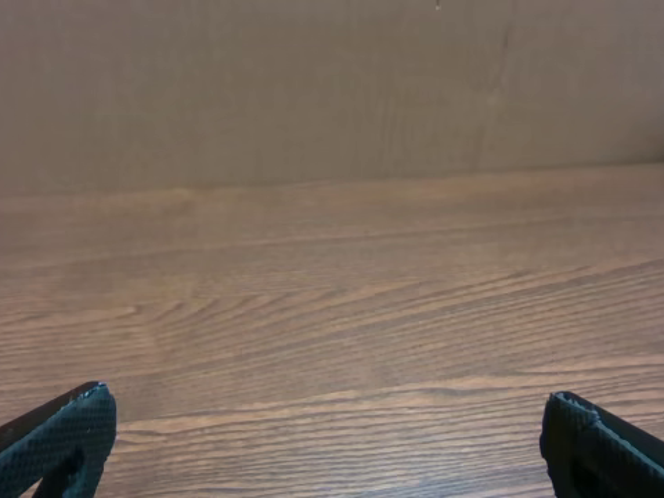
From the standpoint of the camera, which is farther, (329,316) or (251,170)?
(251,170)

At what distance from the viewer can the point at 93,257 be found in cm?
45.0

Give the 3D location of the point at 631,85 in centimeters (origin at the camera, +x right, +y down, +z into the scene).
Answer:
(42.7, -23.4, 63.5)

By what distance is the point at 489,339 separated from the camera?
36.1cm

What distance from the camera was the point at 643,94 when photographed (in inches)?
25.49

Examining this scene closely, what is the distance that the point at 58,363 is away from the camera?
1.079 ft

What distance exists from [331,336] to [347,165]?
0.321 metres

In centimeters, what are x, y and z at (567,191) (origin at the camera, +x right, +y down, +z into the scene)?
(32.2, -7.8, 61.1)

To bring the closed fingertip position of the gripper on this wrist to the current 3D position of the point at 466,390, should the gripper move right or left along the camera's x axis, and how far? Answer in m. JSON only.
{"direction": "right", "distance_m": 0.096}

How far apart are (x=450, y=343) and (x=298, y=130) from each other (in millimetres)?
348

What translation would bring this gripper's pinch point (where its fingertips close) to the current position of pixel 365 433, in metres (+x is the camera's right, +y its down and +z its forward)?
(0.022, 0.083, 0.189)

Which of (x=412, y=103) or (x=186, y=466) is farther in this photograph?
(x=412, y=103)

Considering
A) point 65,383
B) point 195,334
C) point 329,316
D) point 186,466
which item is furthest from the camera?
point 329,316

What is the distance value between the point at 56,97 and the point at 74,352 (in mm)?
322

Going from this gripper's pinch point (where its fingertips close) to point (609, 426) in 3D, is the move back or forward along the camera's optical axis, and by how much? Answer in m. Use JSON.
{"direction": "back", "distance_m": 0.020}

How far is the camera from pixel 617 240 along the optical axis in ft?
1.647

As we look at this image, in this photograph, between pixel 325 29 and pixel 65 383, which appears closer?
pixel 65 383

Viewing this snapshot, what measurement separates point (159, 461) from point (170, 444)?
12mm

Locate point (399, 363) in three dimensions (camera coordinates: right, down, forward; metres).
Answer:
(0.050, 0.086, 0.337)

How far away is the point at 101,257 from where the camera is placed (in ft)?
1.478

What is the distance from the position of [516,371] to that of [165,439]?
248 mm

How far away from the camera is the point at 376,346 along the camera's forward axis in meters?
0.352

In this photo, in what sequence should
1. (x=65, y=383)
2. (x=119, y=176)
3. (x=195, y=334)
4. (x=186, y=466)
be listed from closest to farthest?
(x=186, y=466) < (x=65, y=383) < (x=195, y=334) < (x=119, y=176)

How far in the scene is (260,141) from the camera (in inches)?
22.82

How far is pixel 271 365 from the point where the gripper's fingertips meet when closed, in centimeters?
24.5

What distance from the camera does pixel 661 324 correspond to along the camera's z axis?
1.249 feet

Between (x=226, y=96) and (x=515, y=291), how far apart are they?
39.1 centimetres
